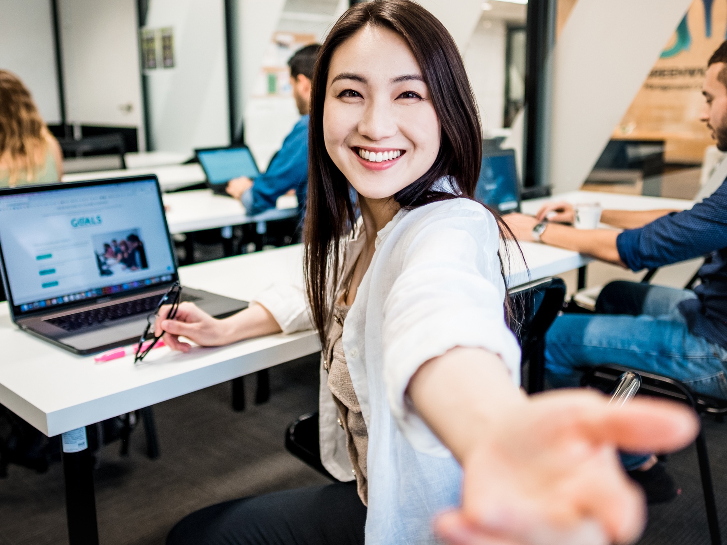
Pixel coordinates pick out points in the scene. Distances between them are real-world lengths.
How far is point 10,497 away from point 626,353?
192cm

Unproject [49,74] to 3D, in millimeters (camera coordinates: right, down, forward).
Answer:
(-3306, -2091, 7071)

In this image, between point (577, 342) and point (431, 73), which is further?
point (577, 342)

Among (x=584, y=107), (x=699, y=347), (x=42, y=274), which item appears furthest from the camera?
(x=584, y=107)

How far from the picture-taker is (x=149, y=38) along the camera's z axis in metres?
5.64

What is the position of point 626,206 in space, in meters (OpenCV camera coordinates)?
(1.13, -0.28, 2.96)

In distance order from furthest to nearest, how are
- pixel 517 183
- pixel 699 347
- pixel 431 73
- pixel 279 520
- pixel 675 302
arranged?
pixel 517 183 → pixel 675 302 → pixel 699 347 → pixel 279 520 → pixel 431 73

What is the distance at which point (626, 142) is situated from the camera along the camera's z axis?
3.36 meters

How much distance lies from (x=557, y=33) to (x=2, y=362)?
3201mm

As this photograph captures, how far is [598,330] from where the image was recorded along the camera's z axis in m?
1.98

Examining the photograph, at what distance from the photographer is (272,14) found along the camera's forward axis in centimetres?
472

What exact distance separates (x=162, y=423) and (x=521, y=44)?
2658mm

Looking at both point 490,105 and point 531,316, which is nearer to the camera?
point 531,316

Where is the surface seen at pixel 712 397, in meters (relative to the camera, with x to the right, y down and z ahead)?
(0.93, 0.33, 1.85)

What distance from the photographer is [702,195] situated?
9.96ft

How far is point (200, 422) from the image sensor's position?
2680 millimetres

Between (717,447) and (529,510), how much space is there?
2.48 meters

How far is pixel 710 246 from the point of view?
6.03 ft

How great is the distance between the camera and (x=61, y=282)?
57.4 inches

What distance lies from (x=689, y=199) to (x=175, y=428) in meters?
2.42

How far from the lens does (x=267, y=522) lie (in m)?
1.16

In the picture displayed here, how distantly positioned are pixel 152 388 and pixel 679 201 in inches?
106

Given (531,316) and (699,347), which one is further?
(699,347)
